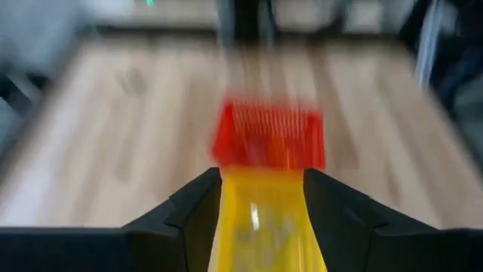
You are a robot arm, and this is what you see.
Question: Tell me the along-axis distance from the gripper's tips to the pink basket at (268,136).
Answer: Looks like 11.1 inches.

Question: If the end effector travels 4 inches straight along where it's pointed, does it stop short of the yellow basket at (263,219)? (yes/no)
Answer: Yes

Question: Which way, and how far, should the hand shift sideways to be centered on the pink basket at (268,136)?
Answer: It's 1.2 inches to the right.

Question: Along the gripper frame's vertical axis, how far is the yellow basket at (263,219) from where the gripper points?
Answer: Roughly 6.3 inches down.

